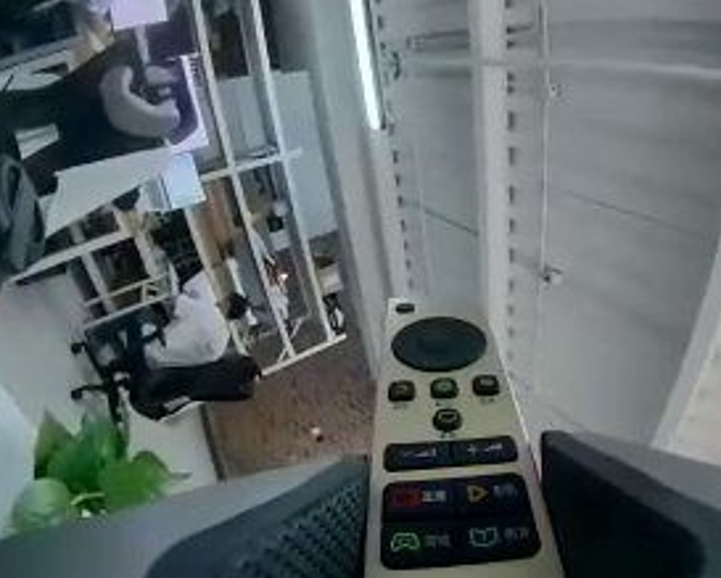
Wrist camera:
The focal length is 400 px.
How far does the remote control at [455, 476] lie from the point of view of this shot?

92 mm.

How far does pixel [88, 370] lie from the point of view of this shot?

2421 mm.

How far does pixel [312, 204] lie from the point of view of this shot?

4877 mm.

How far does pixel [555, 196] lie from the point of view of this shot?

2132 mm.

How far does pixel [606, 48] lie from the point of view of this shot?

1445 mm.

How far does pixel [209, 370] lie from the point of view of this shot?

2454 mm.

